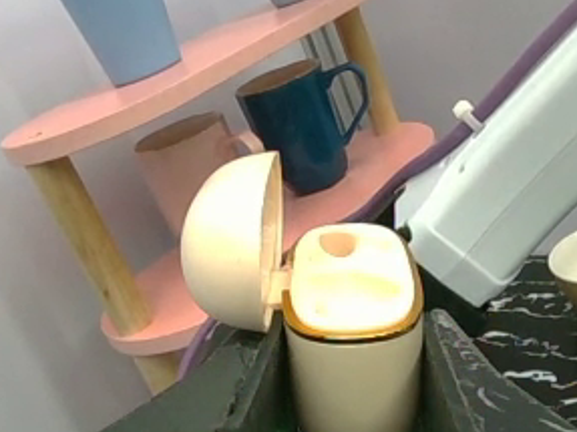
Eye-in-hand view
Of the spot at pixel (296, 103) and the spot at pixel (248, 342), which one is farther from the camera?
spot at pixel (296, 103)
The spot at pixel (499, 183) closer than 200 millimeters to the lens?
no
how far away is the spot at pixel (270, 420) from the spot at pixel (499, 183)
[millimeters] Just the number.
246
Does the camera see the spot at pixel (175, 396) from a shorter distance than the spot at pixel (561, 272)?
yes
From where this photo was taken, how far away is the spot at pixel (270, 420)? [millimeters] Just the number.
107
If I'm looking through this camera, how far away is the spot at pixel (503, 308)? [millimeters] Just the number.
808
